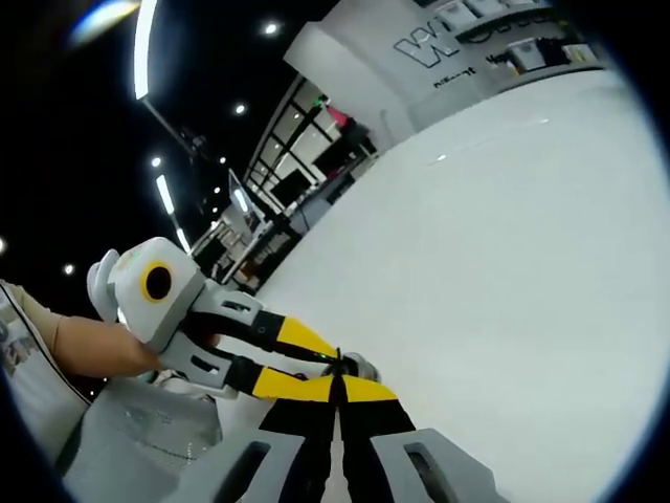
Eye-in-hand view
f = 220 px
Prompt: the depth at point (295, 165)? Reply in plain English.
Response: Close to 3436 mm.

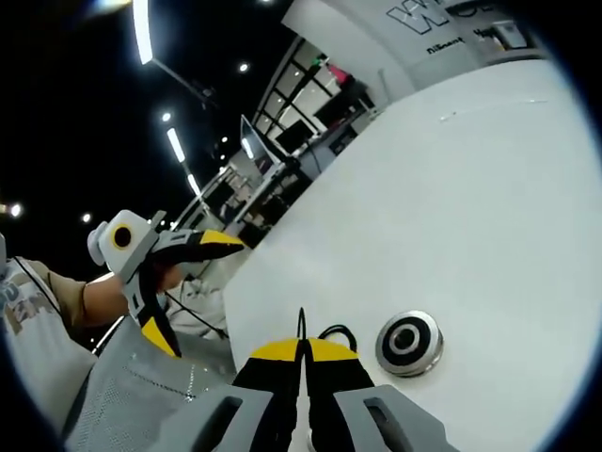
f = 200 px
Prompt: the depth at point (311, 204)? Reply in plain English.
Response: Close to 489 mm.

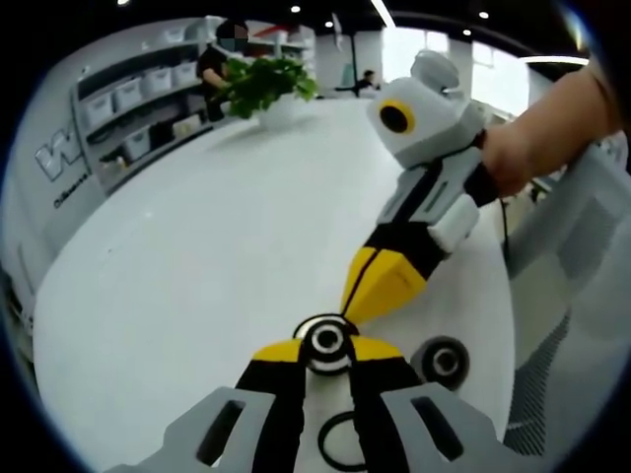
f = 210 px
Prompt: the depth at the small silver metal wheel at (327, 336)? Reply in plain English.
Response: Close to 124 mm.

